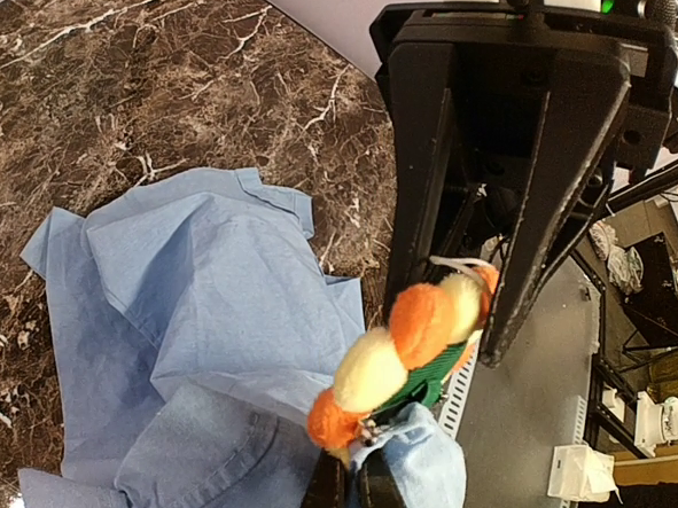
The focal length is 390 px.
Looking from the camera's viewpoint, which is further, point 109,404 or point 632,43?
point 109,404

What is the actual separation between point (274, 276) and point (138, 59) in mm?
359

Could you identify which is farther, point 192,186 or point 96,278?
point 192,186

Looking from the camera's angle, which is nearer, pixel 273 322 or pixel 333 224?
pixel 273 322

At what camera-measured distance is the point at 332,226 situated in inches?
19.06

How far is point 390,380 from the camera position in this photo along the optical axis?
0.082 m

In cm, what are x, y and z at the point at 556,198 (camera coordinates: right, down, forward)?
(5.0, -1.3, 8.0)

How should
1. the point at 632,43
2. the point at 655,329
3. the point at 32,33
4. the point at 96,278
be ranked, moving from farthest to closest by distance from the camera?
the point at 655,329 > the point at 32,33 > the point at 96,278 > the point at 632,43

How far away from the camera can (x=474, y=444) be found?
48.3cm

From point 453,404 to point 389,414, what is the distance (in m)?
0.442

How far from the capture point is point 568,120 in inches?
3.14

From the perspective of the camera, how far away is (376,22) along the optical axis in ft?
0.390

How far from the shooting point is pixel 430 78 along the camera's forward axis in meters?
0.098

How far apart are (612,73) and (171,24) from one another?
1.847 feet

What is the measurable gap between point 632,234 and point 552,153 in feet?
14.000

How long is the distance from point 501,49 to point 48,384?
38.2 cm

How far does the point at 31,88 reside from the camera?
32.6 cm

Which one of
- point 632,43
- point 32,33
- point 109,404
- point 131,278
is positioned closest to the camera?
point 632,43

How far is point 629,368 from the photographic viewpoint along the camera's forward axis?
2.693m

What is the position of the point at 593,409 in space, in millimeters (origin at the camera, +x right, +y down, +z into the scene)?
(547, 334, 677)

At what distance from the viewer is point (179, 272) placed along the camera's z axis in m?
0.270

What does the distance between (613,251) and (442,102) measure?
3784 millimetres

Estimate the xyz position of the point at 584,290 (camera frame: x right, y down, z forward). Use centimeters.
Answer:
(58.5, 8.8, 81.2)
